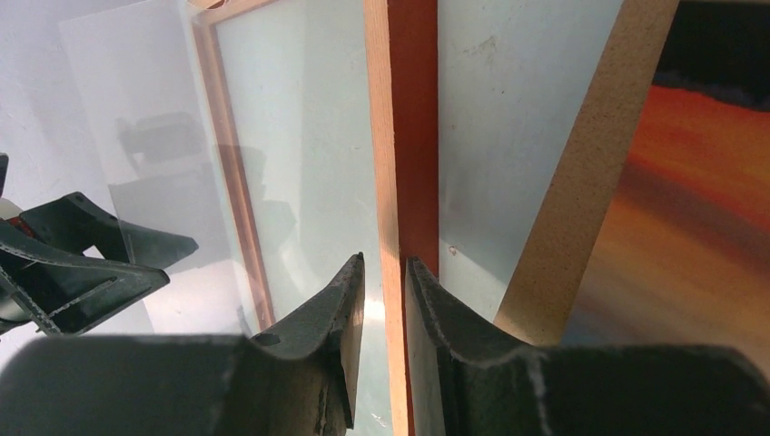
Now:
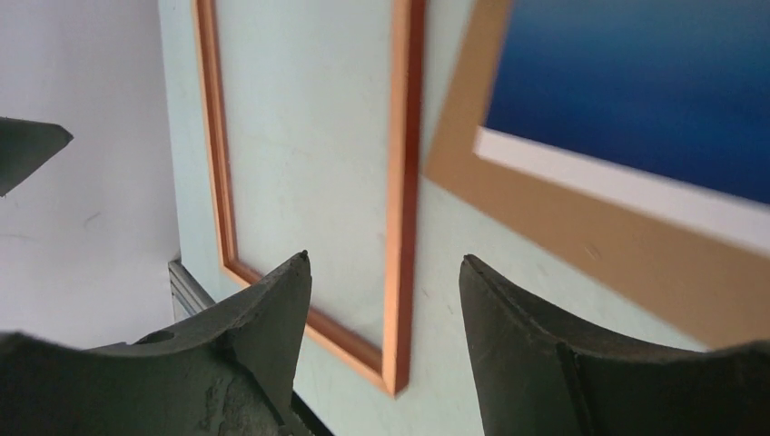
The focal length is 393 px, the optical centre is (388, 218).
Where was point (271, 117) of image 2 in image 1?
[291, 262]
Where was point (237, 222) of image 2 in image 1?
hidden
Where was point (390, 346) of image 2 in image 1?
out of view
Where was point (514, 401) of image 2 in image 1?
on the gripper
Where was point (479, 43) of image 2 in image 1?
hidden
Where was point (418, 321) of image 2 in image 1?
out of view
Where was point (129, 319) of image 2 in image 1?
hidden
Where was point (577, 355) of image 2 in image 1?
on the gripper
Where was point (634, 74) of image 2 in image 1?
out of view
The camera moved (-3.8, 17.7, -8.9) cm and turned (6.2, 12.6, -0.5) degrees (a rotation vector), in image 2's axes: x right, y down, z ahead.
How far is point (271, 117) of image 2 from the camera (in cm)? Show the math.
Match in image 1: (291, 262)
Lens distortion: small
Without the rotation = (291, 262) rotated by (-6.2, -12.6, 0.5) degrees = (189, 310)
Disparity in y = 310 − 117 = 193 px
Pixels from centre = 310 − 218 = 92 px
Depth = (focal length × move down − pixels from centre × move ahead) / disparity = (393 × 17.7 − 92 × (-8.9)) / 193 = (6956.1 − (-818.8)) / 193 = 7774.9 / 193 = 40.3 cm
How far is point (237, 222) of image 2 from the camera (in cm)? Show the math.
Match in image 1: hidden, so can't triangulate
Estimated depth ≈ 51.4 cm
